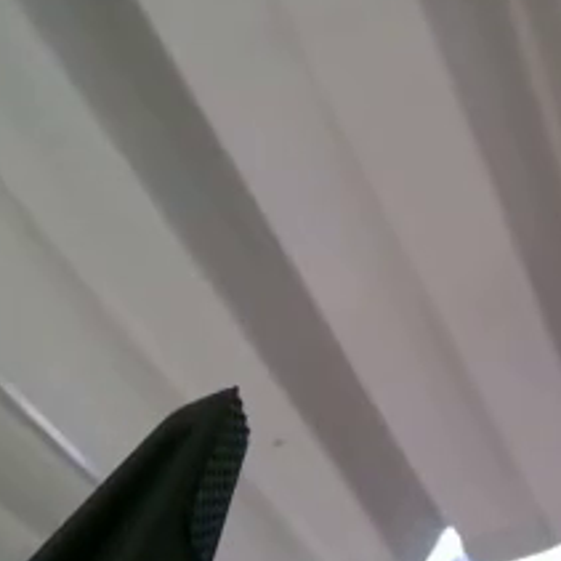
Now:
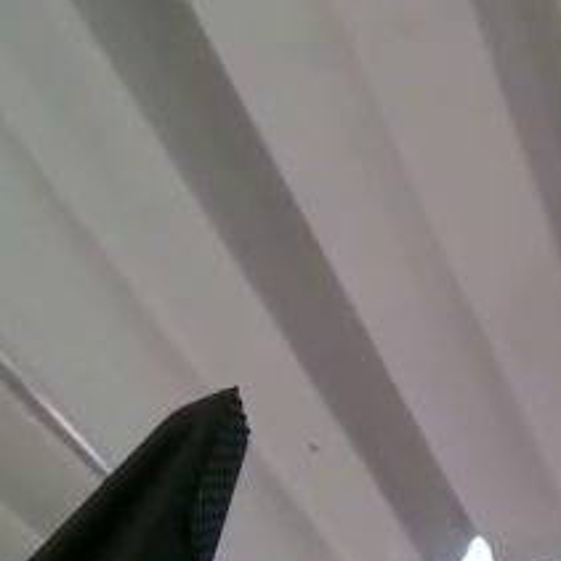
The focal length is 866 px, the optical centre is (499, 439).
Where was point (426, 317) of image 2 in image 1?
[387, 312]
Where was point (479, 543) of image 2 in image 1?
[450, 534]
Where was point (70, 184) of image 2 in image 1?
[28, 184]
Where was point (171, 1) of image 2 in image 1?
[118, 2]
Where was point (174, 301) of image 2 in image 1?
[137, 298]
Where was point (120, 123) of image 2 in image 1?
[74, 123]
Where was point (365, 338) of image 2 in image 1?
[328, 333]
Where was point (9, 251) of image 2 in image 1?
out of view
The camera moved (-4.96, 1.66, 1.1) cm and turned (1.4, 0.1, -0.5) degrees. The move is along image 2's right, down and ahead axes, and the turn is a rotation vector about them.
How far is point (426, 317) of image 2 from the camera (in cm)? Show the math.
Same point in image 1: (387, 312)
Lens distortion: small
Corrected for the turn = (387, 312) rotated by (-1.4, -0.1, 0.5) degrees = (387, 333)
Parallax in x = 387 - 426 = -39 px
Pixels from centre = 387 - 499 = -112 px
Depth = (focal length · move right - pixels from centre · move ahead) / parallax = (866 · (-4.96) - (-112) · 1.1) / (-39) = (-4295.36 - (-123.2)) / (-39) = -4172.16 / (-39) = 107.0 cm
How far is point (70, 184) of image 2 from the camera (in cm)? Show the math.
Same point in image 1: (28, 184)
Lens distortion: small
Corrected for the turn = (28, 184) rotated by (-1.4, -0.1, 0.5) degrees = (31, 203)
Parallax in x = 31 - 70 = -39 px
Pixels from centre = 31 - 499 = -468 px
Depth = (focal length · move right - pixels from centre · move ahead) / parallax = (866 · (-4.96) - (-468) · 1.1) / (-39) = (-4295.36 - (-514.8)) / (-39) = -3780.56 / (-39) = 96.9 cm
